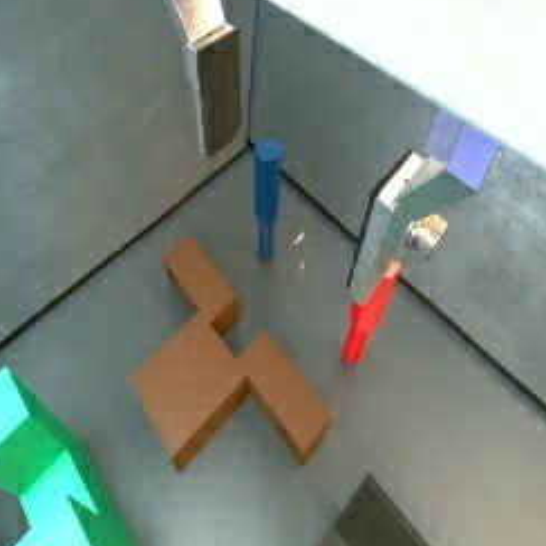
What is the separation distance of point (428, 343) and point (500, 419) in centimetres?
6.8

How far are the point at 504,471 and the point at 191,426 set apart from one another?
238mm

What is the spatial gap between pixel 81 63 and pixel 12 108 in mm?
65

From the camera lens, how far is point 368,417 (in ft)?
0.94

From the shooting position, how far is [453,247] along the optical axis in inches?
12.60

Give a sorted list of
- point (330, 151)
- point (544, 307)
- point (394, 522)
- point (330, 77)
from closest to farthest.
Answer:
point (394, 522)
point (544, 307)
point (330, 77)
point (330, 151)

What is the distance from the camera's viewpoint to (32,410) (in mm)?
189

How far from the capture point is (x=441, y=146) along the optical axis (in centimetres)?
9.3

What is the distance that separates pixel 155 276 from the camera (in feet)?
1.13

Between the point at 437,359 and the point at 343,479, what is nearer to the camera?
the point at 343,479

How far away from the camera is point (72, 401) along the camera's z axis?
0.928 feet

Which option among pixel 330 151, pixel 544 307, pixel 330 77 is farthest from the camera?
pixel 330 151

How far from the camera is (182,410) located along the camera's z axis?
0.829ft

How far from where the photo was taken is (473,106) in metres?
0.06

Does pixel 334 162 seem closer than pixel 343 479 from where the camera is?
No

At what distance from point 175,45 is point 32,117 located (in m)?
0.15

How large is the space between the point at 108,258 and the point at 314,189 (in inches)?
8.89

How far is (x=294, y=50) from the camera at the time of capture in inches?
13.35

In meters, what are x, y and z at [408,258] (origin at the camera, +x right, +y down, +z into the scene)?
(0.131, -0.011, 0.344)

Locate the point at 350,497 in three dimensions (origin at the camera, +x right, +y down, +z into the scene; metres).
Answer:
(0.057, 0.124, 0.258)

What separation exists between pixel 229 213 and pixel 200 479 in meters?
0.21

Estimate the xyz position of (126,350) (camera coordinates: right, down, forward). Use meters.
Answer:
(-0.130, 0.051, 0.306)

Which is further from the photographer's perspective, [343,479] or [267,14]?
[267,14]
